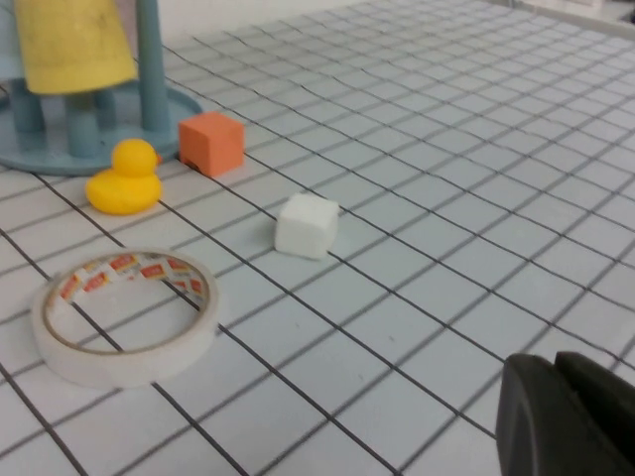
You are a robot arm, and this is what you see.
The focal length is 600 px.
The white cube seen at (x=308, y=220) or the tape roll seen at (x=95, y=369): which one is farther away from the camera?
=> the white cube
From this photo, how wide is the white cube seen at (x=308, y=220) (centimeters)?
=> 4.3cm
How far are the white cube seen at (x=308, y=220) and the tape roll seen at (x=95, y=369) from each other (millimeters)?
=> 157mm
